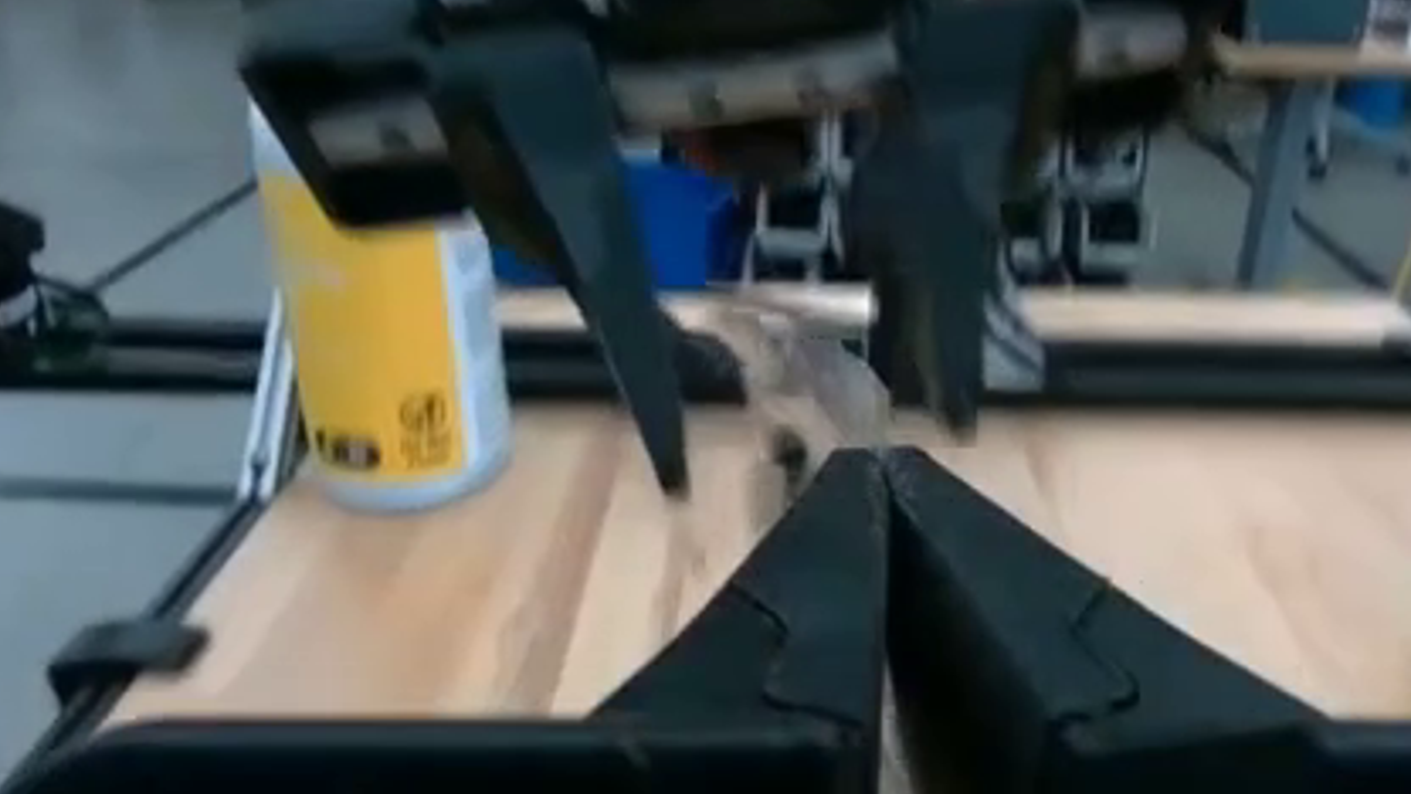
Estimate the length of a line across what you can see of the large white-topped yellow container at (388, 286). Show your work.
Real size ≈ 10.2 cm
Edge pixels: (291, 320), (494, 280)
Size in pixels = sqrt((494 - 291)^2 + (320 - 280)^2) = 207 px
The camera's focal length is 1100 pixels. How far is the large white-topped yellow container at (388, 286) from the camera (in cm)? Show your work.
Distance = focal length * real size / size in pixels = 1100 * 10.2 / 207 = 54.2 cm
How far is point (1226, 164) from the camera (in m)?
3.598
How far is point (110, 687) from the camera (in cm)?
46.7
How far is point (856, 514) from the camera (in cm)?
8.7
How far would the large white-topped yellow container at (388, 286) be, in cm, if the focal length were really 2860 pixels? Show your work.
Distance = focal length * real size / size in pixels = 2860 * 10.2 / 207 = 140.9 cm
